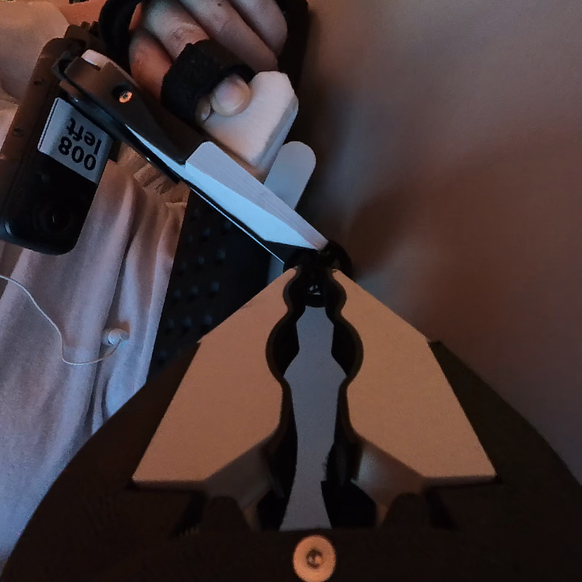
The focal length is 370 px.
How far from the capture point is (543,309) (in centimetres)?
11.1

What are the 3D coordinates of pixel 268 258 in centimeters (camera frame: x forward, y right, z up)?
(22.8, -1.2, 1.9)

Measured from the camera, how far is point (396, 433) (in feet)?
0.228

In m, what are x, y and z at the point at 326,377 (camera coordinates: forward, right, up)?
(0.170, 0.017, -0.041)

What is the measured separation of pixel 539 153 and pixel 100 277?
0.283 metres

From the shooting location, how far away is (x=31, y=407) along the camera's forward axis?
9.80 inches

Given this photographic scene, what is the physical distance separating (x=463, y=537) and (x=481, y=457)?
0.019 metres

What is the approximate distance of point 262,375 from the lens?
3.38 inches

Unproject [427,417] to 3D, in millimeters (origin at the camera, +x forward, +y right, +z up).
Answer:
(72, 28, -26)

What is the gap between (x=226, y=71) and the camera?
15.7 centimetres

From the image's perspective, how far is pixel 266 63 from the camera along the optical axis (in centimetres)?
19.6

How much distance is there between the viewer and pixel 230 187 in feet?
0.497

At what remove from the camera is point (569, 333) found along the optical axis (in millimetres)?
104

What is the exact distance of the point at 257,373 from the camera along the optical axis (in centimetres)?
8.7
